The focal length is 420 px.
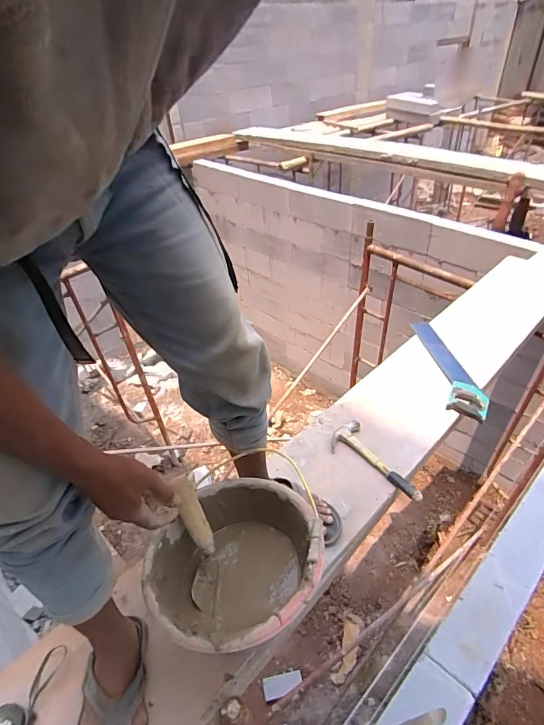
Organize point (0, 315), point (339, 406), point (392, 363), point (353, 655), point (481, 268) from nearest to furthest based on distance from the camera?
point (0, 315), point (339, 406), point (392, 363), point (353, 655), point (481, 268)

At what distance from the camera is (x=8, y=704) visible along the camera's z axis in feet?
1.98

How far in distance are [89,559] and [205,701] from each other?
12.16 inches

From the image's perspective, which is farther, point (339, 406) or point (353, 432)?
point (339, 406)

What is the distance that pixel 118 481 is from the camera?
45.9 centimetres

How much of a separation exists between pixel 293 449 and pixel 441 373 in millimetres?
538

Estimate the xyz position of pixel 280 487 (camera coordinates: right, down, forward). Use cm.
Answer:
(1.7, 23.0, 72.8)

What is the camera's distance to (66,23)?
0.649 ft

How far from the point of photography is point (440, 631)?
25.71 inches

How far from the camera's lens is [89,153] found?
0.820 ft

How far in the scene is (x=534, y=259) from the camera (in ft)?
6.36

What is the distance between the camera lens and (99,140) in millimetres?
249

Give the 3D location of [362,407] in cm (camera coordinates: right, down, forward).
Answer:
(26.5, 13.8, 118.1)

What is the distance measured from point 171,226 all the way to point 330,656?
227.2 cm

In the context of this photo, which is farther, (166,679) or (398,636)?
(398,636)

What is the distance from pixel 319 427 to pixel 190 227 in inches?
28.27

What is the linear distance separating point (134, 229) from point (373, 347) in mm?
2409

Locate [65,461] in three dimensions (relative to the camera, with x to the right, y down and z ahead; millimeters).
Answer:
(-212, 107, 439)

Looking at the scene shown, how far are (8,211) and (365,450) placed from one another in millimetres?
920

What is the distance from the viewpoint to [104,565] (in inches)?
22.72

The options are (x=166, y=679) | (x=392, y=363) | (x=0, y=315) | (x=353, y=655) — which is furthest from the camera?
(x=353, y=655)

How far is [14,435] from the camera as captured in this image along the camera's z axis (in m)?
0.41

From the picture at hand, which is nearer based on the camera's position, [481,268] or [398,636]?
[398,636]
